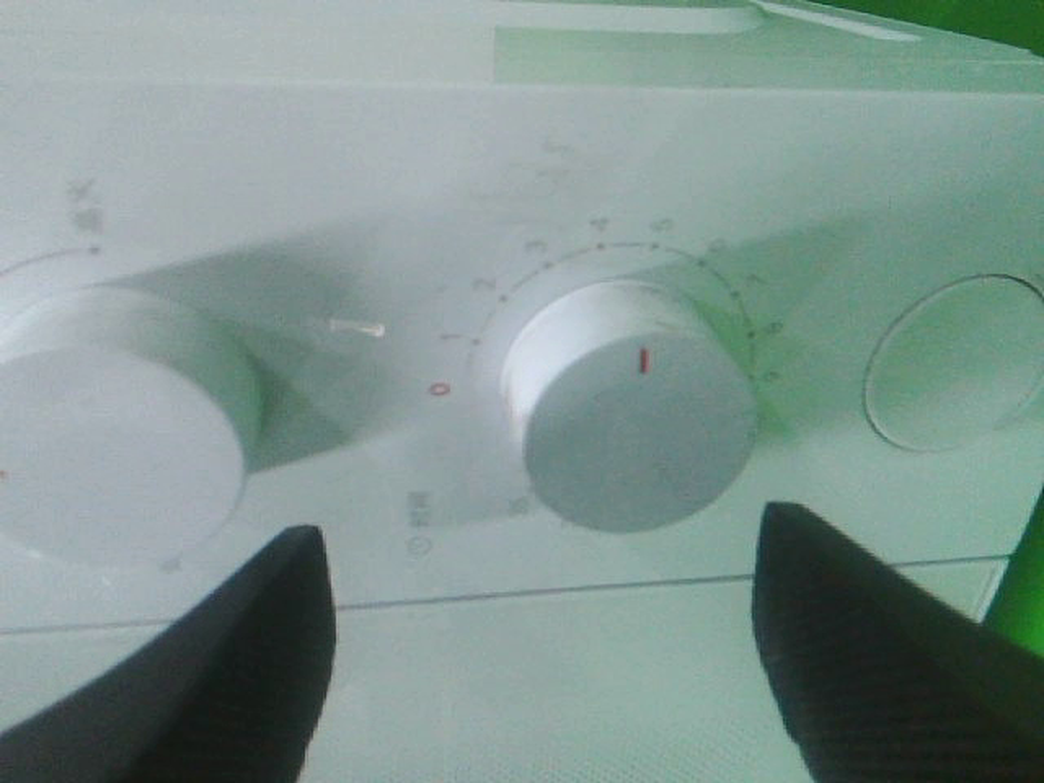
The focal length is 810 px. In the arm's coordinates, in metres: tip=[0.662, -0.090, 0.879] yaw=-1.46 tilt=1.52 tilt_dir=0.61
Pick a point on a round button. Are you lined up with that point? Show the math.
Round button: at (955, 361)
Where the gripper would land, going straight down: (523, 571)
Gap right in the image ≈ 0.016 m
Gap up in the image ≈ 0.034 m
Image right, in the arm's axes = (cos(yaw), sin(yaw)) = (cos(-1.46), sin(-1.46)) = (0.111, -0.994)
Image up, in the arm's axes = (-sin(yaw), cos(yaw)) = (0.994, 0.111)
Move = gap right · image right + gap up · image up = 0.016 · (0.111, -0.994) + 0.034 · (0.994, 0.111) = (0.036, -0.012) m
Target = tip + move = (0.662, -0.090) + (0.036, -0.012) = (0.698, -0.102) m
Distance to move = √(0.036² + (-0.012)²) = 0.038 m
Lined up (within 0.02 m)? 0.038 ≥ 0.02, so no
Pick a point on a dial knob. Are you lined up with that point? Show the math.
Dial knob: at (628, 406)
Where the gripper would land, going straight down: (523, 571)
Gap right in the image ≈ 0.019 m
Gap up in the image ≈ 0.017 m
Image right, in the arm's axes = (cos(yaw), sin(yaw)) = (cos(-1.46), sin(-1.46)) = (0.111, -0.994)
Image up, in the arm's axes = (-sin(yaw), cos(yaw)) = (0.994, 0.111)
Move = gap right · image right + gap up · image up = 0.019 · (0.111, -0.994) + 0.017 · (0.994, 0.111) = (0.019, -0.017) m
Target = tip + move = (0.662, -0.090) + (0.019, -0.017) = (0.681, -0.107) m
Distance to move = √(0.019² + (-0.017)²) = 0.025 m
Lined up (within 0.02 m)? 0.025 ≥ 0.02, so no
